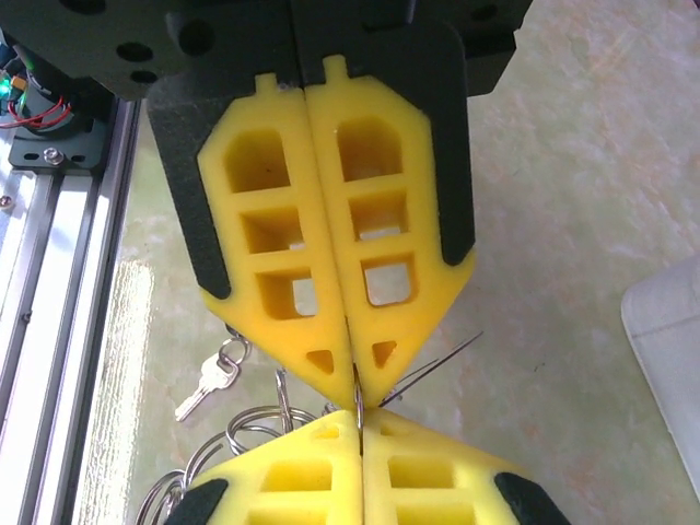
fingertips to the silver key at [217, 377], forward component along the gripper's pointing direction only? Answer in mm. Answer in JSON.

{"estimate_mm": 174}

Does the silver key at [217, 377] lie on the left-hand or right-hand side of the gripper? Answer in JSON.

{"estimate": "left"}

